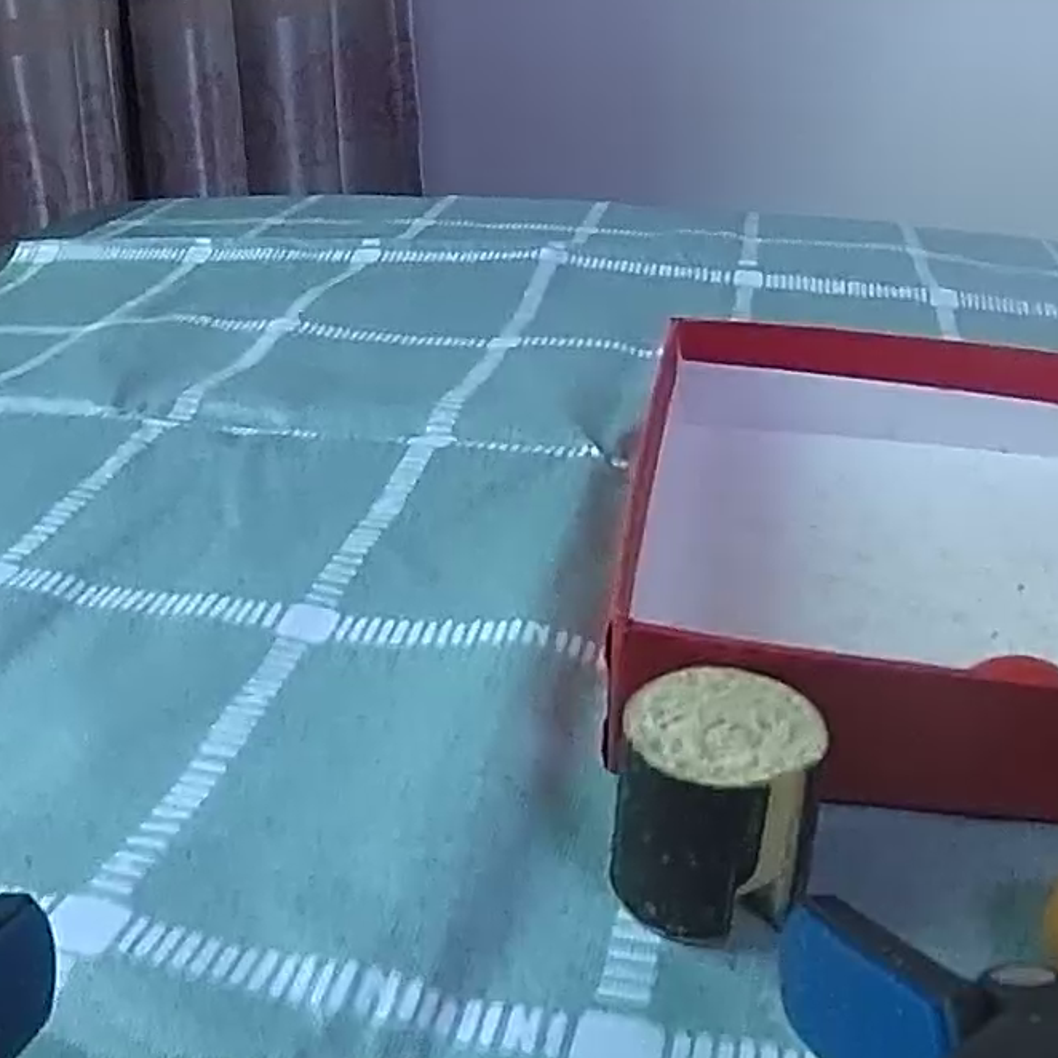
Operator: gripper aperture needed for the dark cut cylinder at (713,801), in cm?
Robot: 3.2 centimeters
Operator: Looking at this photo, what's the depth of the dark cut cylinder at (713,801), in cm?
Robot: 17.5 centimeters
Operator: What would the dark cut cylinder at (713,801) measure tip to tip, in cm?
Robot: 4.6 centimeters
